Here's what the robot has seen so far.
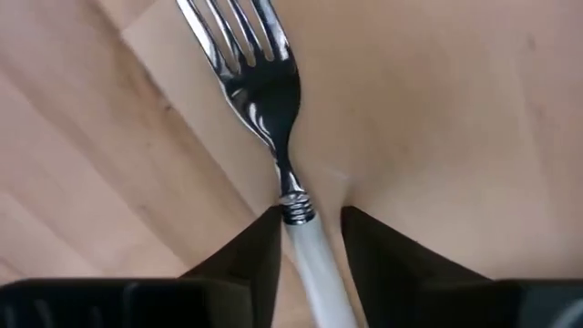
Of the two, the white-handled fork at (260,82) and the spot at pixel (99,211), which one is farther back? spot at pixel (99,211)
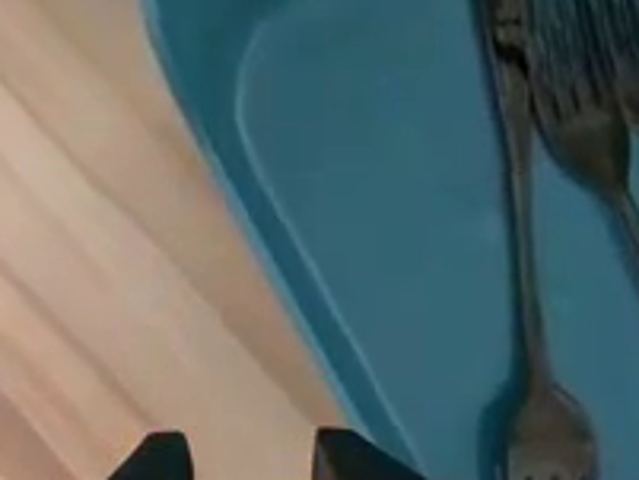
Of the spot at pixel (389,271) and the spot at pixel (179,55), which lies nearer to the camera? spot at pixel (179,55)
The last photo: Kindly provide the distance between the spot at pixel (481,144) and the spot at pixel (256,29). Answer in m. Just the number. 0.075
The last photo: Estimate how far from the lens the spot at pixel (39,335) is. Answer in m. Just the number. 0.298
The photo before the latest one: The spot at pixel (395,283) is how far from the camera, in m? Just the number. 0.069
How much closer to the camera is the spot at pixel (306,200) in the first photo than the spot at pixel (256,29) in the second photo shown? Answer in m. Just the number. 0.222
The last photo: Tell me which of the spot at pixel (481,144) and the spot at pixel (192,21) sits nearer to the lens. spot at pixel (192,21)
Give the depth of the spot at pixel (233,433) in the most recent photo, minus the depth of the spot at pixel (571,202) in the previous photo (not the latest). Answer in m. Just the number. 0.221
